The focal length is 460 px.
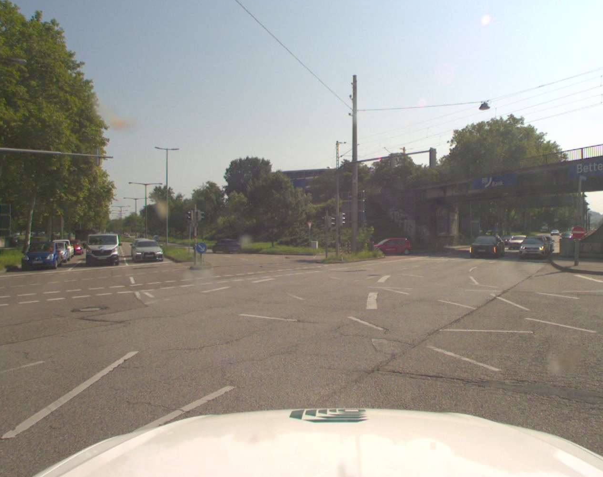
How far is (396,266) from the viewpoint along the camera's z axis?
24.8 metres

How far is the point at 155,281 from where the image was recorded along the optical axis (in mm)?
18729

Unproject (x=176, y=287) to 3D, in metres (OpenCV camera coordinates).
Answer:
(-4.35, 1.68, 16.54)

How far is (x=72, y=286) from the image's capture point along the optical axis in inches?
701

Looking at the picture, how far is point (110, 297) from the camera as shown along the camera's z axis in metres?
14.1

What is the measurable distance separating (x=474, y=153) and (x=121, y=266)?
5614 cm

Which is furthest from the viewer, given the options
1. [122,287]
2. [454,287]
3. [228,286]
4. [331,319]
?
[122,287]

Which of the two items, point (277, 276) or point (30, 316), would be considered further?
point (277, 276)

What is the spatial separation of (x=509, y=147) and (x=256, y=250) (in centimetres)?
4240

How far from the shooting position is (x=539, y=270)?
2152 centimetres

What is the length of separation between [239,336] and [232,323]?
1.45 metres

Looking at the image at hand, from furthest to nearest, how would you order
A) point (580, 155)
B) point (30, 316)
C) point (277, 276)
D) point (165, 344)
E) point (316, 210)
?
point (316, 210), point (580, 155), point (277, 276), point (30, 316), point (165, 344)

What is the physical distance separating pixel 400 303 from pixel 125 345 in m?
6.43

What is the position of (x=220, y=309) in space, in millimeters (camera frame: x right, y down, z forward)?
(-1894, 1659, 11191)

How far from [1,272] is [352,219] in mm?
21173

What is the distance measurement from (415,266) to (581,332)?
681 inches

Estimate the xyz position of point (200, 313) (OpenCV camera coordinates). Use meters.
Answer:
(-2.22, 1.66, 10.52)

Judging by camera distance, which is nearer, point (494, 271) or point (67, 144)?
point (494, 271)

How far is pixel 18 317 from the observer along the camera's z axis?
10.8 metres

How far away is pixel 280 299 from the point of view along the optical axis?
12.5m

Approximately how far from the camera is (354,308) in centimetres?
1074

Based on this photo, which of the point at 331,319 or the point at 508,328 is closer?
the point at 508,328

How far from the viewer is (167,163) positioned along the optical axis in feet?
153
